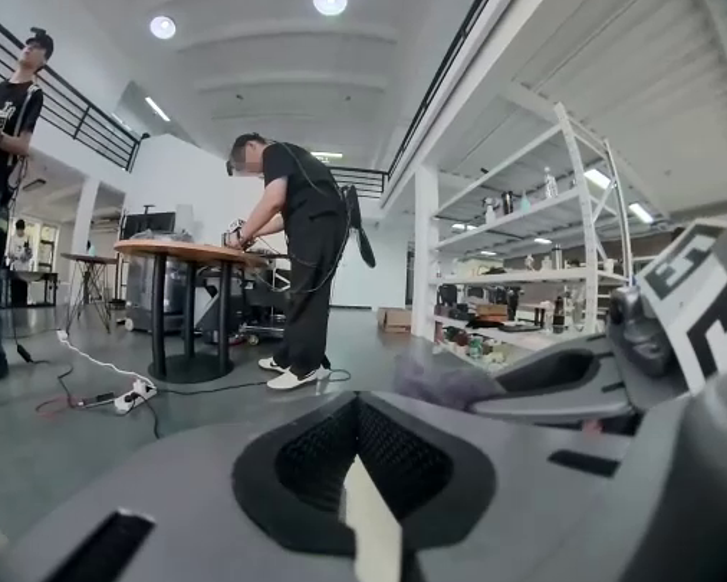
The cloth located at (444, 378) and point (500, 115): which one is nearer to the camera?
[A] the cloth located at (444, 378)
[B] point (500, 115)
A
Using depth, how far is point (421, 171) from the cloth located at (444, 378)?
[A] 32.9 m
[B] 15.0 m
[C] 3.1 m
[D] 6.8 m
C
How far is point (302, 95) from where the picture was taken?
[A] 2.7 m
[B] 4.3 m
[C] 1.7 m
B
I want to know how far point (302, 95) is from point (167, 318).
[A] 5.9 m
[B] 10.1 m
A
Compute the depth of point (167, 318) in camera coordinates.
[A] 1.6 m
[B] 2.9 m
A
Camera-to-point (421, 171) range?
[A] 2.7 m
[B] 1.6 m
A
